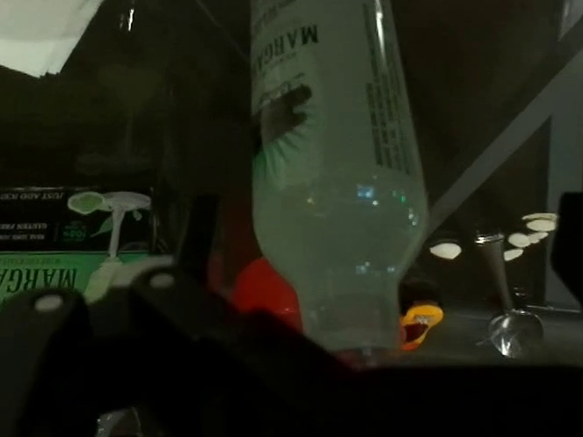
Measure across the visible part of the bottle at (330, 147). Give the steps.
True size: about 4.4 cm
Edges: (259, 149), (418, 146)
Size in the image = sqrt((418 - 259)^2 + (149 - 146)^2) = 159 px
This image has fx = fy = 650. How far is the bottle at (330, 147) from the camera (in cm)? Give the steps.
Distance from the camera = focal length * true size / size in the image = 650 * 4.4 / 159 = 18.0 cm
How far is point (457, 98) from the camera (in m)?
0.301
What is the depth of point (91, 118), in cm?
31.2
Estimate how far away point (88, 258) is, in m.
0.310
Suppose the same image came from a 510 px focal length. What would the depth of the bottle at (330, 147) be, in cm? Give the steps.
Distance from the camera = focal length * true size / size in the image = 510 * 4.4 / 159 = 14.1 cm
